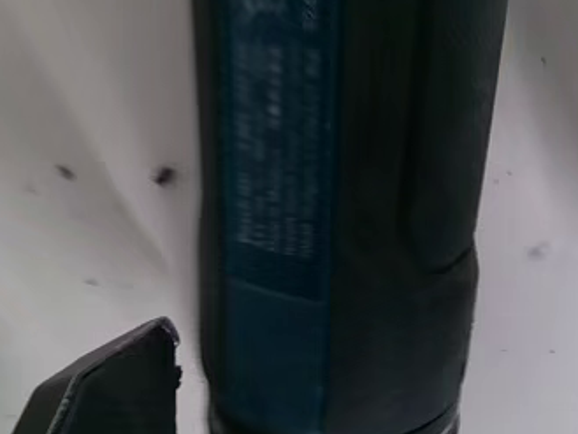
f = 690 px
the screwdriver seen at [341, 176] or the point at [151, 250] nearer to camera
the screwdriver seen at [341, 176]
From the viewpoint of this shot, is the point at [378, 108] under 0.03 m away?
no
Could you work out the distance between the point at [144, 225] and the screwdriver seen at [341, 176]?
0.047 m
